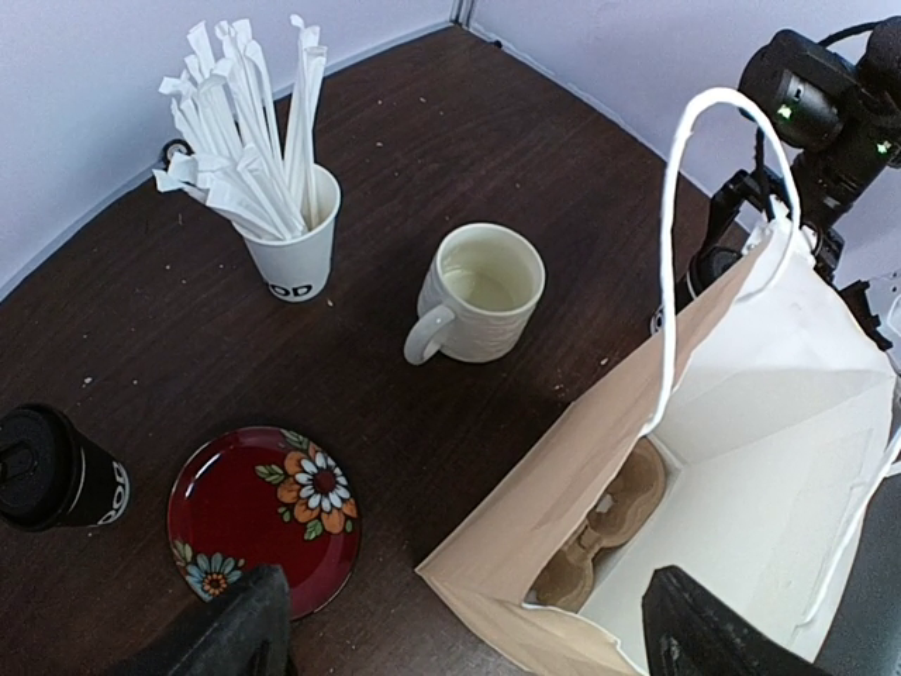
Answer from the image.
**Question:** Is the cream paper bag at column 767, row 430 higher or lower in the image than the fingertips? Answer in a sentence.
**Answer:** The cream paper bag at column 767, row 430 is higher in the image.

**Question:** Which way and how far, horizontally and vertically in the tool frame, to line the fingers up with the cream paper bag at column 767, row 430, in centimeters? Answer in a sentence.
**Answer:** Move the gripper 20.5 centimetres to the right and 7.6 centimetres down.

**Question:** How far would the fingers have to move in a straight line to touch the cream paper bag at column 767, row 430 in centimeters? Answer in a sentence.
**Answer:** I'd put it at 27.6 centimetres.

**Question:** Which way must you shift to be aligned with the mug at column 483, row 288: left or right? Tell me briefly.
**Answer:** Right, that's it.

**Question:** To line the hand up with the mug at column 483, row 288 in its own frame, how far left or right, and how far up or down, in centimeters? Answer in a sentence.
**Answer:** Aligning the claw with the mug at column 483, row 288 in the gripper frame takes 1.4 centimetres to the right and 4.3 centimetres down.

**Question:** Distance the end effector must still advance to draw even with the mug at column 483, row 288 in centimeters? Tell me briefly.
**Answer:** Approx. 37.3 centimetres.

